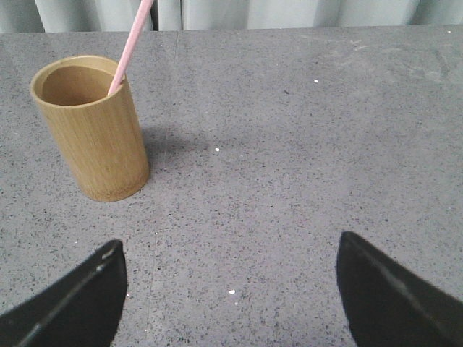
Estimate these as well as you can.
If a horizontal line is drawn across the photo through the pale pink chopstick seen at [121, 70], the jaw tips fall below it.
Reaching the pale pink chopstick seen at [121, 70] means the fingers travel 94 mm to the left, 40 mm up and 208 mm forward.
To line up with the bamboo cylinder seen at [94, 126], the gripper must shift left.
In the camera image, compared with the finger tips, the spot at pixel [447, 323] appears lower.
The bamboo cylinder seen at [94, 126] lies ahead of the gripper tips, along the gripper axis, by 196 mm.
